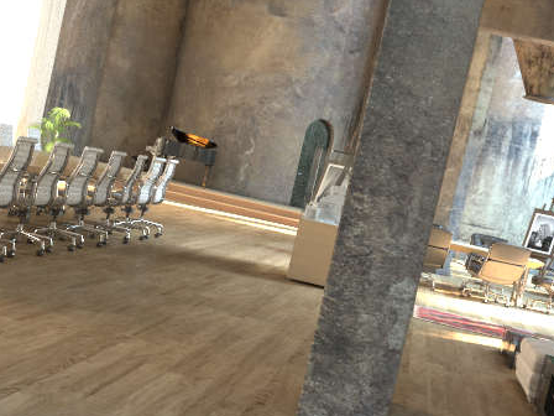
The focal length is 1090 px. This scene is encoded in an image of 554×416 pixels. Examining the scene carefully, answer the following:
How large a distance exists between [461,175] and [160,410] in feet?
47.3

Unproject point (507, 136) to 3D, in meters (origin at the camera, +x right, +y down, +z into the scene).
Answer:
(5.49, -1.68, 26.03)

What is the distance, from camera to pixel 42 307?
7.06 metres

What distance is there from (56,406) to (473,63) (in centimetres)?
1532

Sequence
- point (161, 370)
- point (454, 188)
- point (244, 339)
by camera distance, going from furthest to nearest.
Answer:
point (454, 188) → point (244, 339) → point (161, 370)

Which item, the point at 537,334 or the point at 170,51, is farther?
the point at 170,51

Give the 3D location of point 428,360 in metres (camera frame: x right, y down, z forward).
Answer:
(1.18, 1.20, 8.48)

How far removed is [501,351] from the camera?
9.77 m

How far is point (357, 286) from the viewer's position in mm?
5362

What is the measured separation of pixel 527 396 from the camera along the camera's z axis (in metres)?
7.73

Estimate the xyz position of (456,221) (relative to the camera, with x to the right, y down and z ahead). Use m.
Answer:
(3.14, 0.23, 18.99)

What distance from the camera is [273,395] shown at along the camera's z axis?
592cm

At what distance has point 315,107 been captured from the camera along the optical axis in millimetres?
27057

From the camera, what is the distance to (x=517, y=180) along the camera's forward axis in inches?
1029

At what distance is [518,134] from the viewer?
1026 inches

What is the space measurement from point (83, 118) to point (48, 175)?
685 inches

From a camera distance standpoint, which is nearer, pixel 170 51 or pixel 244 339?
pixel 244 339

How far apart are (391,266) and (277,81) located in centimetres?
2167

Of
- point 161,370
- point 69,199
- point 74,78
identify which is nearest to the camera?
point 161,370

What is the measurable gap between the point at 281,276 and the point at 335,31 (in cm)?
1544

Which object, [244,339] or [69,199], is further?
[69,199]

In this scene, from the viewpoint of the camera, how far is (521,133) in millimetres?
26066

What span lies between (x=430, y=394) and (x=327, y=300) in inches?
77.1
